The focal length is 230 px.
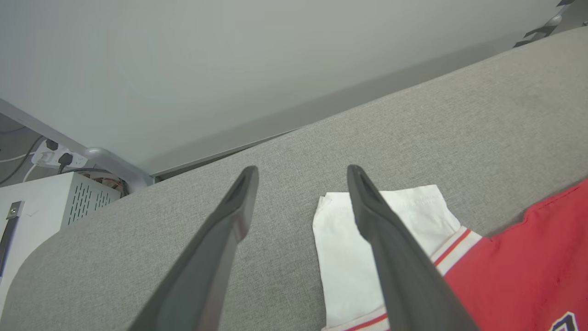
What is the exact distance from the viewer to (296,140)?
271 mm

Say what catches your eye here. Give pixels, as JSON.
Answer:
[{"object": "white cabinet", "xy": [41, 206]}]

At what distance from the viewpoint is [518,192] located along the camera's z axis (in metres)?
0.216

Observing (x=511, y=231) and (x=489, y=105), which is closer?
(x=511, y=231)

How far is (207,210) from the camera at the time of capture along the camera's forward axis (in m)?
0.232

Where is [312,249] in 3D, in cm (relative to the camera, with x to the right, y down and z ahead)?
(1.7, 8.4, 20.4)

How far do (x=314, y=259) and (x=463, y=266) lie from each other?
0.420 feet

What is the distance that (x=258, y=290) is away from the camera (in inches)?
7.54

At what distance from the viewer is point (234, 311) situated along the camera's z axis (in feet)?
0.609

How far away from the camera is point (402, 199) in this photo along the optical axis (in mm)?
217

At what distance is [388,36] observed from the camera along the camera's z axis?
0.402m

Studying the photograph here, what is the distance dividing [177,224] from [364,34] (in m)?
0.404

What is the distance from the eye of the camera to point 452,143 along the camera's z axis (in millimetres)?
250

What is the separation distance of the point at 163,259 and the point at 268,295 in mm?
107

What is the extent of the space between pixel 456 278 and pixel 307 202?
14.2 centimetres

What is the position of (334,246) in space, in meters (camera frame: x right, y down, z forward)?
(0.037, 0.081, 0.201)

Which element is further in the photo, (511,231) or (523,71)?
(523,71)

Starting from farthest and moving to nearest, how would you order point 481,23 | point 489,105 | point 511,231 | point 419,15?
1. point 481,23
2. point 419,15
3. point 489,105
4. point 511,231
